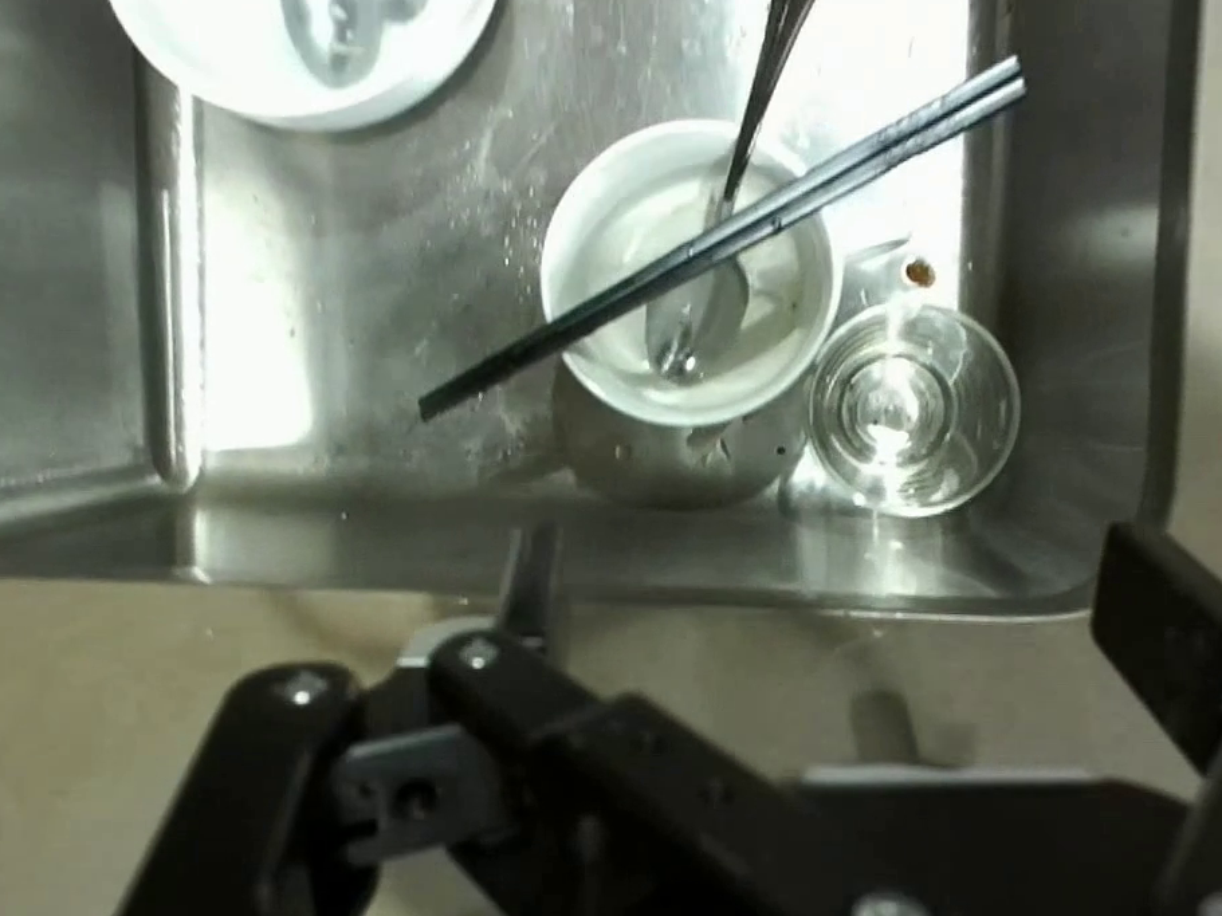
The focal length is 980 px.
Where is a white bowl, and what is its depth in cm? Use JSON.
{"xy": [652, 172], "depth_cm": 37.5}
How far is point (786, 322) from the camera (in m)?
0.416
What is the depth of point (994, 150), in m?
0.406
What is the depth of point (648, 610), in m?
0.262
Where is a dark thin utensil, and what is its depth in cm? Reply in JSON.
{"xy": [991, 91], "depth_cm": 33.8}
